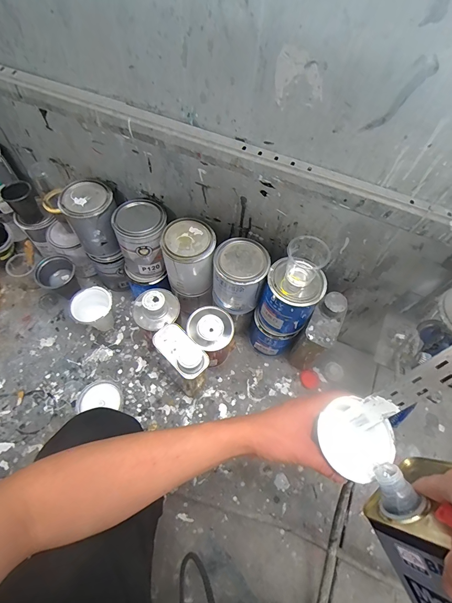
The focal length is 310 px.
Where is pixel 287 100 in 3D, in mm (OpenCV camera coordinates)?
(77, -254, 392)

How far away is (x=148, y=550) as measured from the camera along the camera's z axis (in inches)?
15.04

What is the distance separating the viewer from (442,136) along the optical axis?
355 mm

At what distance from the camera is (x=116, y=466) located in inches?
12.30

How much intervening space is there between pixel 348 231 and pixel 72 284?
2.343 feet

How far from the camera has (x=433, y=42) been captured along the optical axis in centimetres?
29.7

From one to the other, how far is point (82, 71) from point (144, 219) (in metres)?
0.264

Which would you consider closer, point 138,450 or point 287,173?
point 138,450

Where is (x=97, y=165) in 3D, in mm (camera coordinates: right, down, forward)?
(-273, -288, 658)

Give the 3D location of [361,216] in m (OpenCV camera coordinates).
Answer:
(0.213, -0.133, 0.489)

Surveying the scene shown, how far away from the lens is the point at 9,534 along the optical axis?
0.866 ft

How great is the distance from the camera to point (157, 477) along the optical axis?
1.061 feet

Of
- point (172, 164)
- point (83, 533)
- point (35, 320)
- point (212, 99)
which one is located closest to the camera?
point (83, 533)

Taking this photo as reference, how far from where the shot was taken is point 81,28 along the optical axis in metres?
0.432

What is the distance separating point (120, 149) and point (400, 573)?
72.4 cm

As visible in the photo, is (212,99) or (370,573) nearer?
(212,99)

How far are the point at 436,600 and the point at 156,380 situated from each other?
59.1 cm

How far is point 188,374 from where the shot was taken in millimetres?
577

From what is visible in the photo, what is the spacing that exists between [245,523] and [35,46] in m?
0.920

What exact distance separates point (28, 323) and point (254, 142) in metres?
0.719

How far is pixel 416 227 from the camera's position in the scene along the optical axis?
427 millimetres

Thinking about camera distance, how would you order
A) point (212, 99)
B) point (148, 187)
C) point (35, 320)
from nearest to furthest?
1. point (212, 99)
2. point (148, 187)
3. point (35, 320)

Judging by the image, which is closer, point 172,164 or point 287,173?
point 287,173
